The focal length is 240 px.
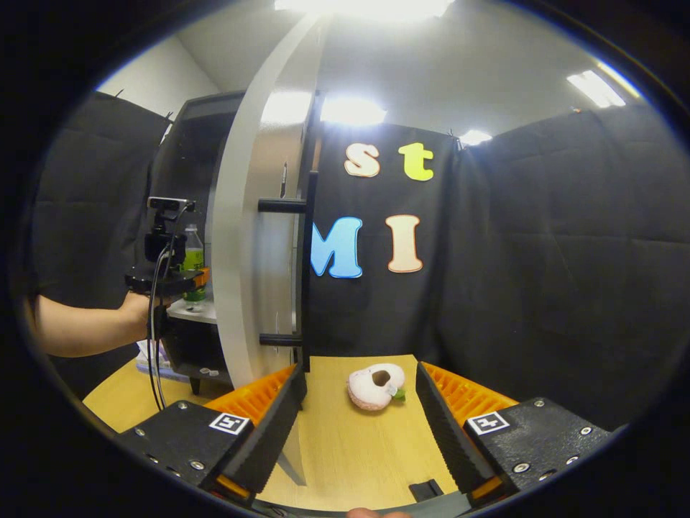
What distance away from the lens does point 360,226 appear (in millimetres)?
1014

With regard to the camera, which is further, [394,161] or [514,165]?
[394,161]

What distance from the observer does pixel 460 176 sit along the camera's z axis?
1.035 metres

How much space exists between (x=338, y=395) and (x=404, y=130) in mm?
1505

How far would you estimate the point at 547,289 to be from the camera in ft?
1.864

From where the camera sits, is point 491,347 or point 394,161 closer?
point 491,347

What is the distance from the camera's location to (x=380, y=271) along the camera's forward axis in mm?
998

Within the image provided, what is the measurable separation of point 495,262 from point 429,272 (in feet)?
1.042

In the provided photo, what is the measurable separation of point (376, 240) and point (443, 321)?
0.546 m

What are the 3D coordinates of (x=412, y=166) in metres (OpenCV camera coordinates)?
(0.355, -0.566, 1.107)

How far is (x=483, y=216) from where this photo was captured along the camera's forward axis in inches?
35.30

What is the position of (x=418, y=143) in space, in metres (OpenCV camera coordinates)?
(0.414, -0.768, 1.139)

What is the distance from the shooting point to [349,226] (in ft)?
3.287

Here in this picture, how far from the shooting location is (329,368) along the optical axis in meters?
0.748

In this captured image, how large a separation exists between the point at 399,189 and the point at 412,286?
21.27 inches

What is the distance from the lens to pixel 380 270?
3.276 feet
